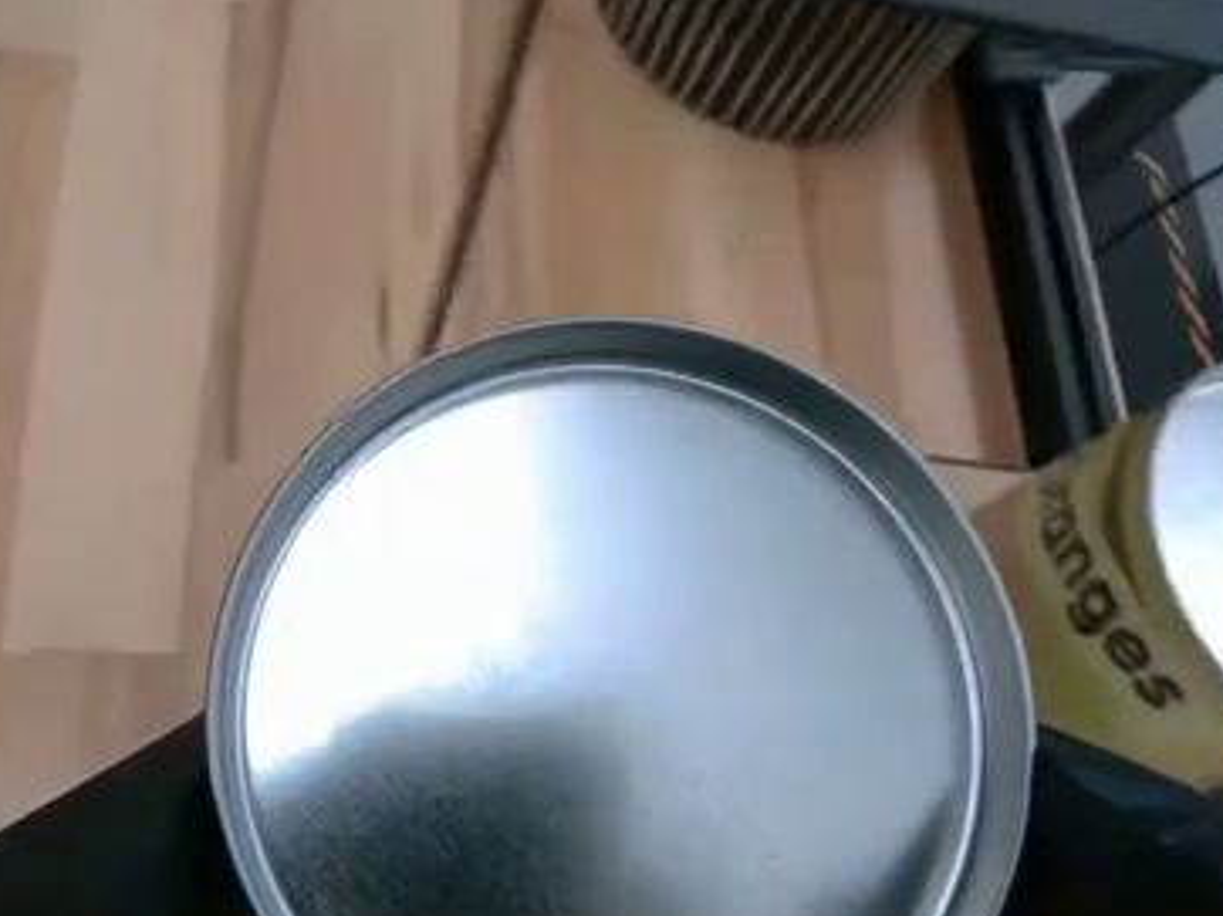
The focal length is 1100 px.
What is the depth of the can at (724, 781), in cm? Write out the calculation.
Physical span ≈ 7.4 cm
Edges: (233, 571), (1004, 901)
Apparent span = √((1004 - 233)² + (901 - 571)²) = 839 px
Distance from the camera = focal length × physical span / apparent span = 1100 × 7.4 / 839 = 9.7 cm
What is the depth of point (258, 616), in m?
0.10
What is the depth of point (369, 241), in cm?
31.9
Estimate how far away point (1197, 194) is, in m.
1.56
